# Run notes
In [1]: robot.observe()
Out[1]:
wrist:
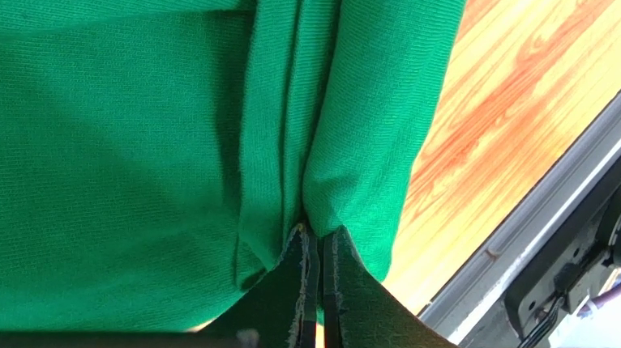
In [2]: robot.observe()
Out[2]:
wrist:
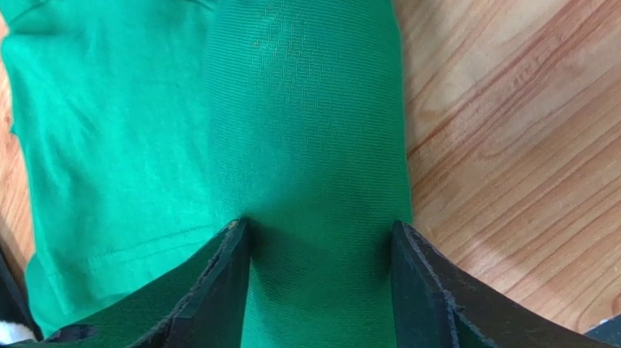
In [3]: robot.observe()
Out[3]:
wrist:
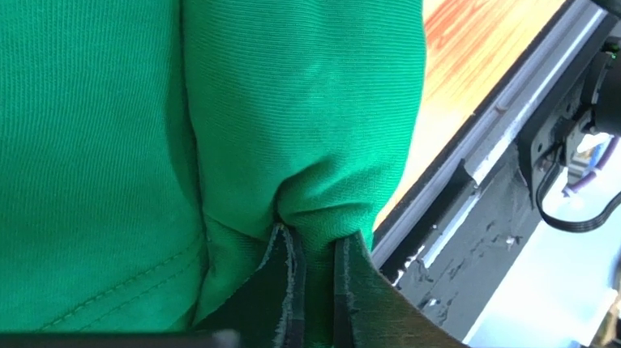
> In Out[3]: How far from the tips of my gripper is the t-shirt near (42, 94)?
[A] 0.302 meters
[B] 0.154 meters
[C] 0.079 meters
C
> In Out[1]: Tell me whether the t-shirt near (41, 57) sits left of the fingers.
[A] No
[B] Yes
B
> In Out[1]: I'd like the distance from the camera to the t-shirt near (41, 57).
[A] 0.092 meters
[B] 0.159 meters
A
